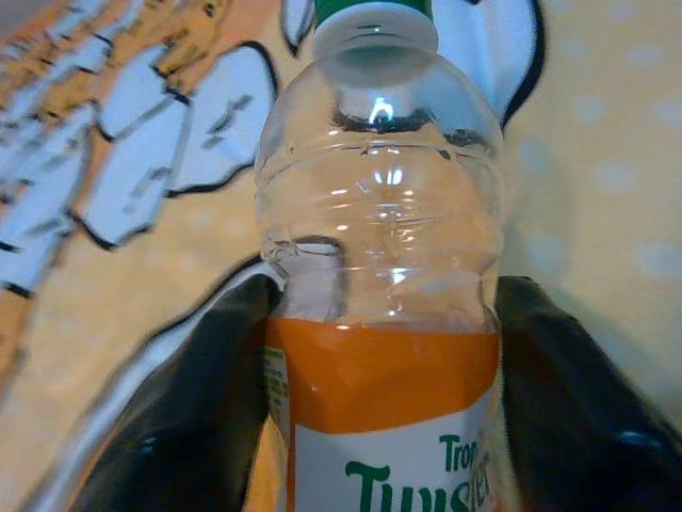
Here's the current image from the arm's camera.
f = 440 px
the bottle seen at (383, 277) observed depth (cm): 7.8
distance from camera to the point at (350, 461) (cm): 7.0
distance from camera to the point at (426, 484) (cm): 6.9
